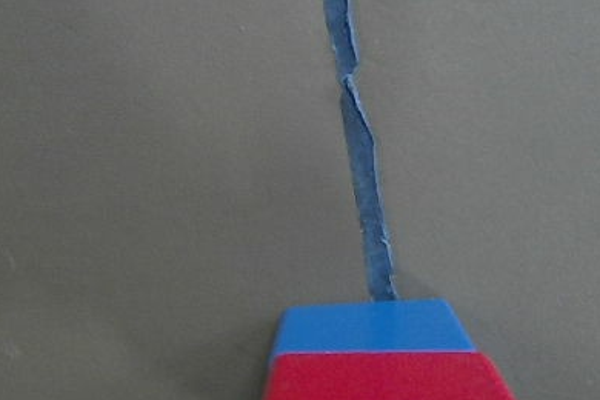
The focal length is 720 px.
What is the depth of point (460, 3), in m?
0.22
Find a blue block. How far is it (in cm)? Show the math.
Pixel: (443, 333)
Edges: (279, 330), (461, 325)
Apparent size = √((461 - 279)² + (330 - 325)²) = 182 px
Real size ≈ 4.8 cm
Depth = focal length · real size / apparent size = 720 · 4.8 / 182 = 19.0 cm
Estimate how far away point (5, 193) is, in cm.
21.5
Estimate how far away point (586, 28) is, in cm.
21.7
